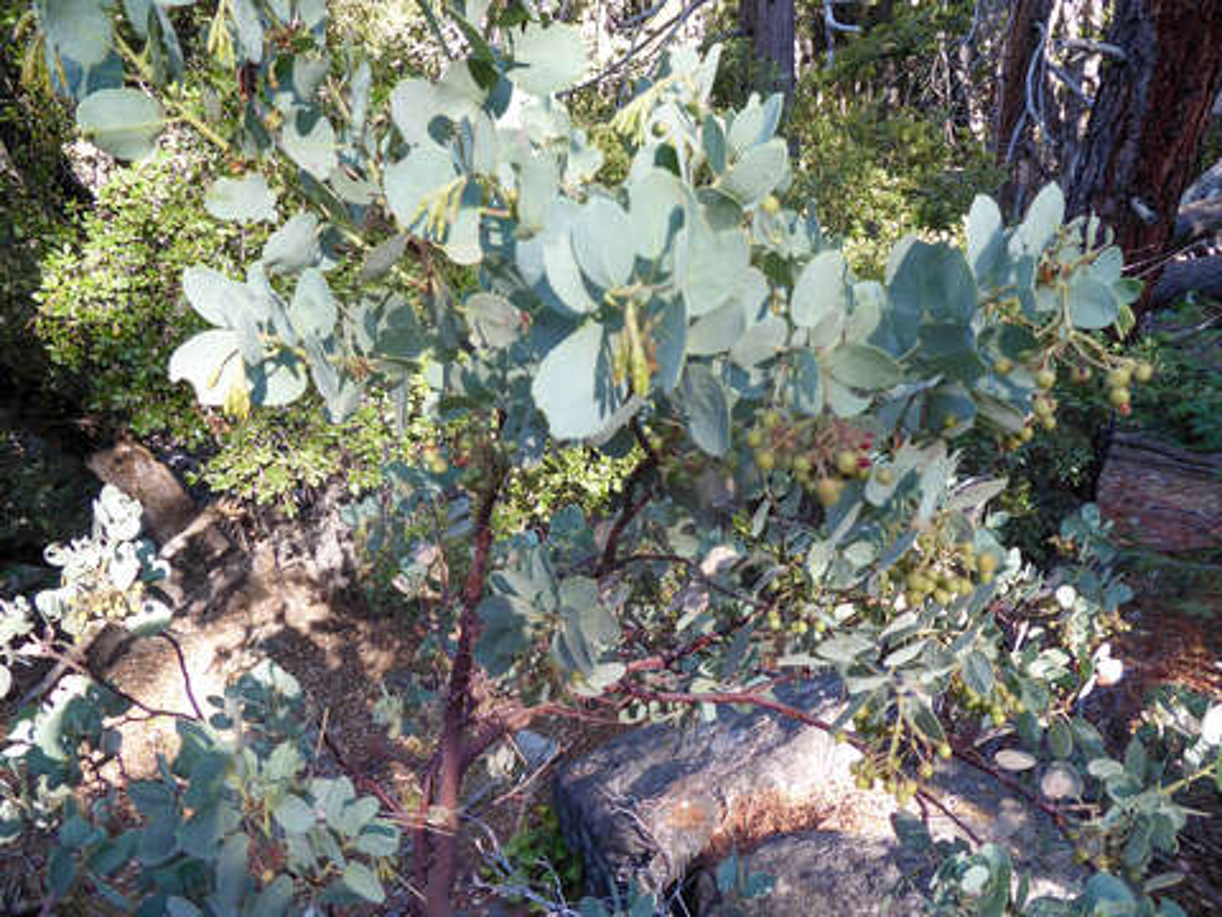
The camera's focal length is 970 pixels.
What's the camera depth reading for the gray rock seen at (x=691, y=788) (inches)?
51.3

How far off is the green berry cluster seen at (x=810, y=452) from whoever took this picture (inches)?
20.5

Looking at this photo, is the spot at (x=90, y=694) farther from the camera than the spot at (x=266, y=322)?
Yes

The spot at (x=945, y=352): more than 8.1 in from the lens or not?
Yes

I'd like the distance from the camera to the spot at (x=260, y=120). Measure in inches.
21.0

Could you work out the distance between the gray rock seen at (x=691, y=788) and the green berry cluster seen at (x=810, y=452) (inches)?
35.4

